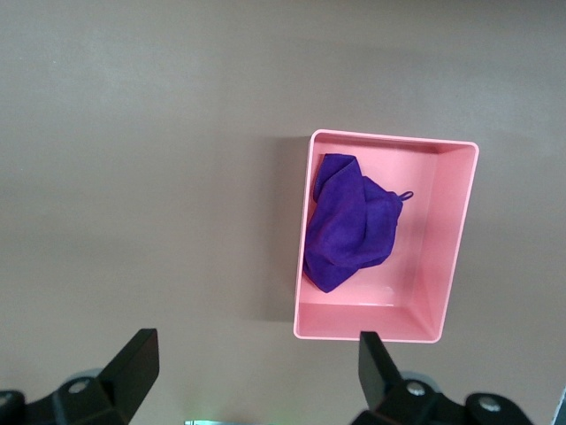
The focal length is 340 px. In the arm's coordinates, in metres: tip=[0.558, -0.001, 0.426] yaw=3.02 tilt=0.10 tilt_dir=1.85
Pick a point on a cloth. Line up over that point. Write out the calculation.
Cloth: pixel (349, 227)
Where the gripper would land: (266, 197)
Error right in the picture ≈ 0.137 m
Error up in the picture ≈ -0.047 m
Picture right, in the arm's axes = (cos(yaw), sin(yaw)) = (cos(3.02), sin(3.02)) = (-0.993, 0.121)
Picture up, in the arm's axes = (-sin(yaw), cos(yaw)) = (-0.121, -0.993)
Move = error right × picture right + error up × picture up = 0.137 × (-0.993, 0.121) + (-0.047) × (-0.121, -0.993) = (-0.130, 0.063) m
New position = tip + move = (0.558, -0.001) + (-0.130, 0.063) = (0.428, 0.062) m
Distance to move = √((-0.130)² + 0.063²) = 0.144 m
Lined up already (within 0.02 m)? 0.144 ≥ 0.02, so no
